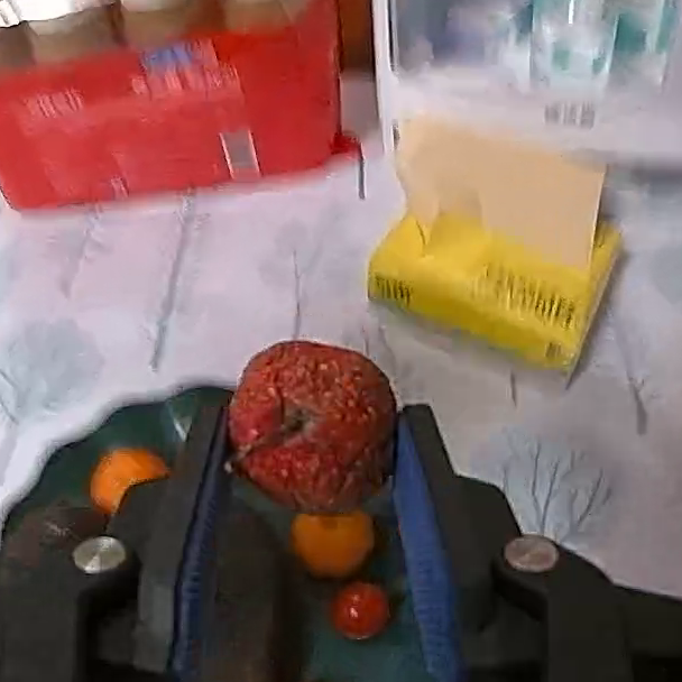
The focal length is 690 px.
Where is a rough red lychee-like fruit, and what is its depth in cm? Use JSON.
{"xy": [313, 436], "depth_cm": 10.4}
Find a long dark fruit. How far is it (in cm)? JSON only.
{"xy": [242, 641], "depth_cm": 26.5}
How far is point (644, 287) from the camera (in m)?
0.422
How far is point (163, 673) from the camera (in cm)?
6.0
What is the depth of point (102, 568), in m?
0.071
